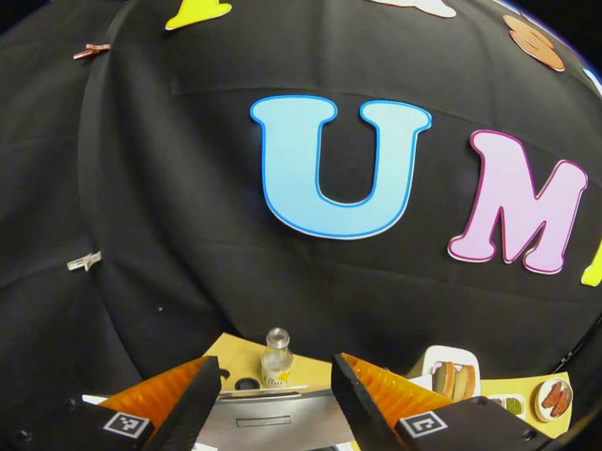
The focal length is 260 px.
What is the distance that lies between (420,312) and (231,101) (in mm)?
643

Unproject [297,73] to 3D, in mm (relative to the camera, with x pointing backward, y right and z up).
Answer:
(-410, 4, 328)

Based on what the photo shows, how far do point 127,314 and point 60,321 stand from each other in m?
0.23

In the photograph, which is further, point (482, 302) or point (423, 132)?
point (482, 302)

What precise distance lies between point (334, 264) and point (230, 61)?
52.9 cm

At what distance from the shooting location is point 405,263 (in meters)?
0.49

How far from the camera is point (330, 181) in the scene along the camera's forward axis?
0.47 metres

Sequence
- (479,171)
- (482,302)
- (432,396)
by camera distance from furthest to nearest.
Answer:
(482,302), (479,171), (432,396)

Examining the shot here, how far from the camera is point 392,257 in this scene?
0.49 meters

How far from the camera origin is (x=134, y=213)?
54.8cm

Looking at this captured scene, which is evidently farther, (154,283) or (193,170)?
(154,283)

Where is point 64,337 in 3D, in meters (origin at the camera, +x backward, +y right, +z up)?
(-0.427, -0.669, -0.346)

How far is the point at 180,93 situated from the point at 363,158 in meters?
0.42

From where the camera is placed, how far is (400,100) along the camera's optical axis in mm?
394

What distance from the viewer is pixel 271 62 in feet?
1.34

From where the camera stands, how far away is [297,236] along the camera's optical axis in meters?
0.52

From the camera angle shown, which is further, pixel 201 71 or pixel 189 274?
pixel 189 274

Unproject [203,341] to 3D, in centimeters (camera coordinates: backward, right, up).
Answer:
(-64.2, -28.0, -38.1)

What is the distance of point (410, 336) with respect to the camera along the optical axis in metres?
0.52

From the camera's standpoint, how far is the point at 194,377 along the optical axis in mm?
104

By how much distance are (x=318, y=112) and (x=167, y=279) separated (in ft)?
1.88

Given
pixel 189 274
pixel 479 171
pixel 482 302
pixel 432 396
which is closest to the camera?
pixel 432 396

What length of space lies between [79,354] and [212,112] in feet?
2.81
